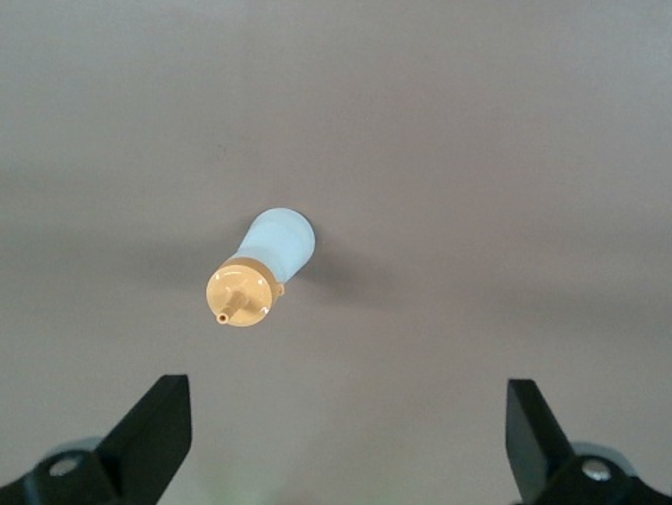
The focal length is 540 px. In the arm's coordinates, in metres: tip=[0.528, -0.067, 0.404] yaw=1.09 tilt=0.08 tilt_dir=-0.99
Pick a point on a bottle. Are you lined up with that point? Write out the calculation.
Bottle: pixel (262, 268)
Going straight down, the gripper lands at: (390, 177)
Error right in the image ≈ -0.099 m
Error up in the image ≈ -0.050 m
Image right, in the arm's axes = (cos(yaw), sin(yaw)) = (cos(1.09), sin(1.09)) = (0.462, 0.887)
Image up, in the arm's axes = (-sin(yaw), cos(yaw)) = (-0.887, 0.462)
Move = error right × image right + error up × image up = -0.099 × (0.462, 0.887) + (-0.050) × (-0.887, 0.462) = (-0.001, -0.111) m
Target = tip + move = (0.528, -0.067) + (-0.001, -0.111) = (0.527, -0.178) m
Length of the move = √((-0.001)² + (-0.111)²) = 0.111 m
Lined up (within 0.02 m)? 0.111 ≥ 0.02, so no
